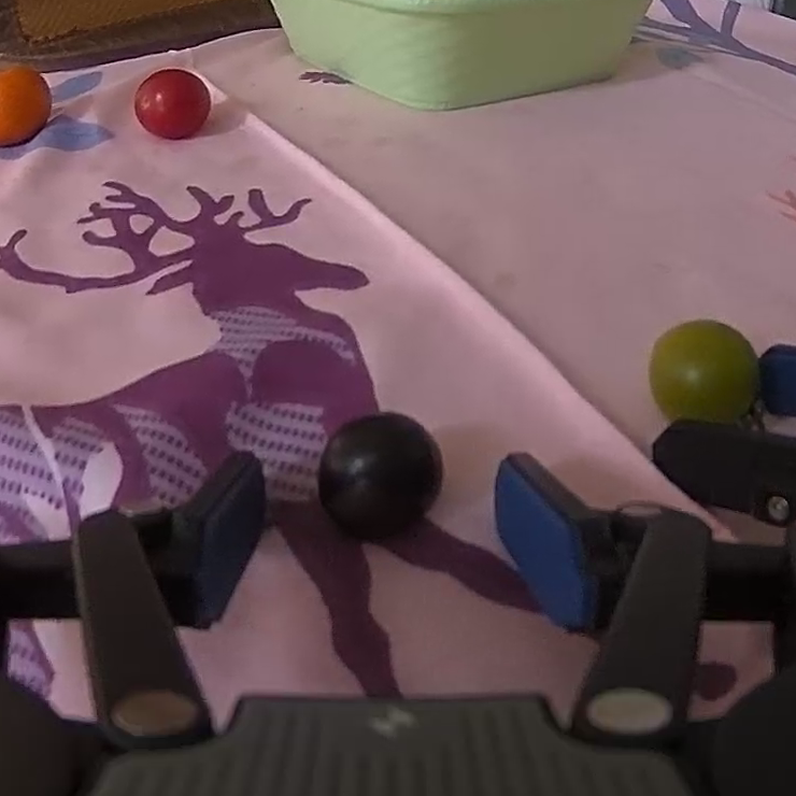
If this photo were flipped upside down, would the dark round fruit at pixel [381, 489] appear above the red tomato at pixel [171, 102]? yes
Which way should a wrist camera swing, left or right, to re-center its view from the dark round fruit at pixel [381, 489] to the red tomato at pixel [171, 102]? left
Cutting away the image from the bottom up, is the orange fruit at pixel [8, 105] gone before the dark round fruit at pixel [381, 489]? no
In pixel coordinates, is x of the orange fruit at pixel [8, 105] minus x of the dark round fruit at pixel [381, 489] positive or negative? negative
Towing the dark round fruit at pixel [381, 489] and the red tomato at pixel [171, 102] away from the lens together, is the dark round fruit at pixel [381, 489] the trailing one? yes
If a function returns true when its first argument is farther from the camera, does `check(the red tomato at pixel [171, 102], the dark round fruit at pixel [381, 489])` return true? yes
